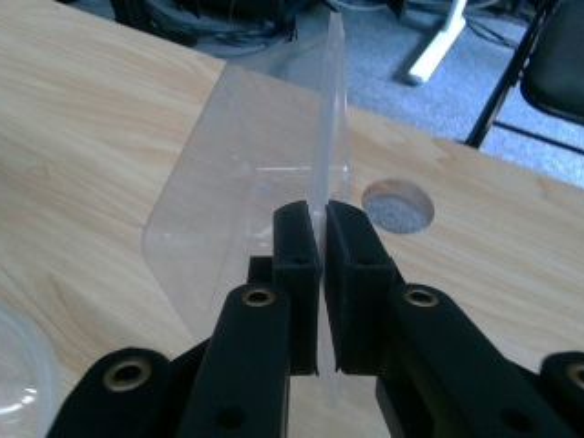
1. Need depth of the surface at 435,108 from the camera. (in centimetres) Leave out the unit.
131.1
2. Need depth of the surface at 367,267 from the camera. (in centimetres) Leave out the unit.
7.7
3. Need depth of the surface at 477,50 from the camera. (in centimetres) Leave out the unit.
153.8
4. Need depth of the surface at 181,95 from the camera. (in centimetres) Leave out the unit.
34.8
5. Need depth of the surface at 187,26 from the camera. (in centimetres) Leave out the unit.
147.1
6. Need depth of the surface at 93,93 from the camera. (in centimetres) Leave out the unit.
34.7
